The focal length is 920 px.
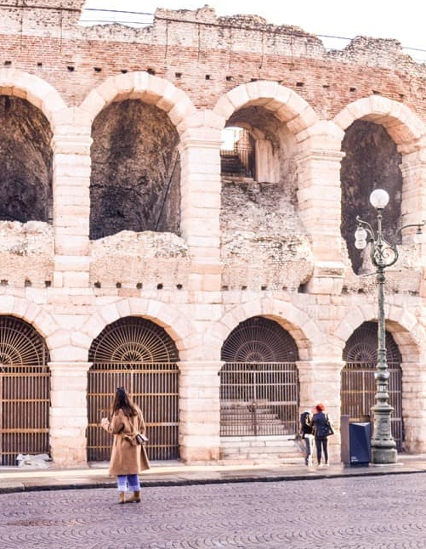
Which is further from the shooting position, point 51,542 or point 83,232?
point 83,232

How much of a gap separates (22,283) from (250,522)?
1068 cm

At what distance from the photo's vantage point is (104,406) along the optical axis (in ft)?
69.8

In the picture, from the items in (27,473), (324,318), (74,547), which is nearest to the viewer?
(74,547)

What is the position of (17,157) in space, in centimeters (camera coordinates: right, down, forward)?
(-498, -297, 2367)

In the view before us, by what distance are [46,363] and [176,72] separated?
7432mm

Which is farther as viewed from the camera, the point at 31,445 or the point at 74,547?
the point at 31,445

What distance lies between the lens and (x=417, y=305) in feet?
76.6

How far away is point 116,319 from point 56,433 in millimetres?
2867

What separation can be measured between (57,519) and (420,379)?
13.5 metres

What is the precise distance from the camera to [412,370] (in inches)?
920

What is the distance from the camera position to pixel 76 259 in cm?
2066

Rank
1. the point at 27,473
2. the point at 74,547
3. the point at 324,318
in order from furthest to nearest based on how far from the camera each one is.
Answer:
the point at 324,318 > the point at 27,473 > the point at 74,547

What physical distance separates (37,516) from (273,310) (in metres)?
10.7

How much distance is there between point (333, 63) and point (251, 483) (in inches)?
450

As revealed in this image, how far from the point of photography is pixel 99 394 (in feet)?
69.7

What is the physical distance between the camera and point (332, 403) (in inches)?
868

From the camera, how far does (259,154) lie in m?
25.3

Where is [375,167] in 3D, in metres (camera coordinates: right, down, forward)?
(4.53, -2.97, 25.75)

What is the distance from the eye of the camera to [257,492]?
48.7ft

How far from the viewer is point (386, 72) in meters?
23.6

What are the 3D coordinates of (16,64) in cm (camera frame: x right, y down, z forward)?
(-441, -472, 2095)

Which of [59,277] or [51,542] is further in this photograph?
[59,277]
